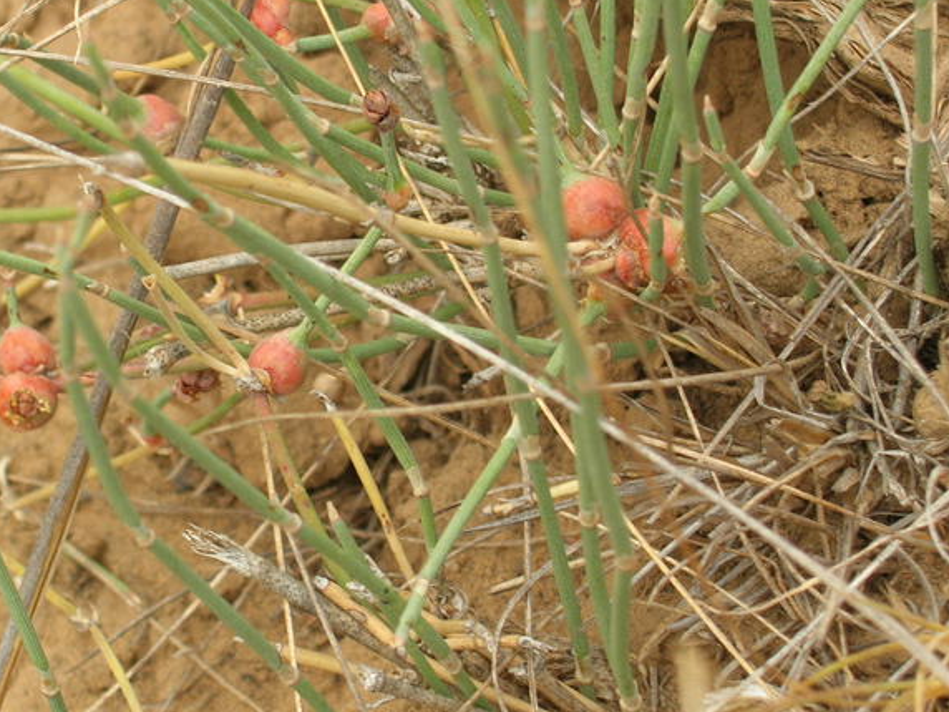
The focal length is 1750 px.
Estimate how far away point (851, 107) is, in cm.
20.2
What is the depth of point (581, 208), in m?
0.176
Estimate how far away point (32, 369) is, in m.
0.187
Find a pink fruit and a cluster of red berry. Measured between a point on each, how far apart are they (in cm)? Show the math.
Pink fruit: pixel (639, 249), depth ≈ 17.3 cm
Cluster of red berry: pixel (627, 228), depth ≈ 17.6 cm
Gap across the image ≈ 0.2 cm
Depth gap = 17.6 - 17.3 = 0.3 cm
Straight-line distance = √(gap across the image² + depth gap²) = √(0.2² + 0.3²) = 0.4 cm
